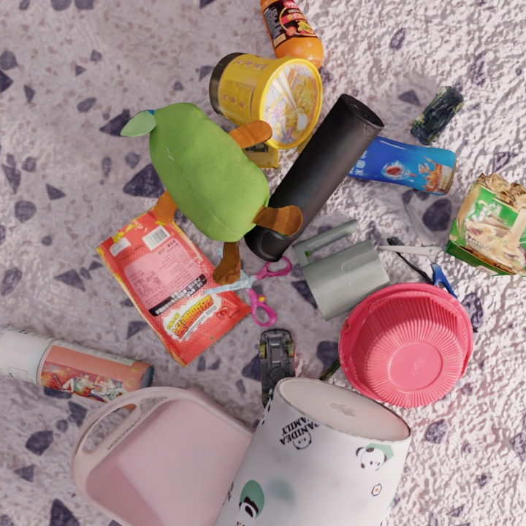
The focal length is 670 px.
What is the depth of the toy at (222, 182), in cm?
86.4
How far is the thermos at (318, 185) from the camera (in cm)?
89.0
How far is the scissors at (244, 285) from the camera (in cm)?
94.7
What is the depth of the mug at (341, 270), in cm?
93.6
